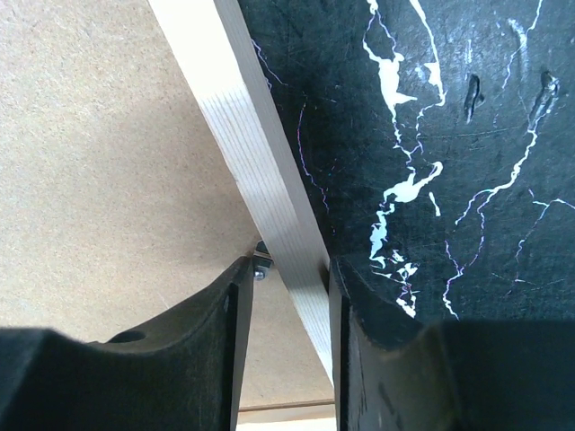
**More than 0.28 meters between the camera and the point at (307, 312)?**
Nope

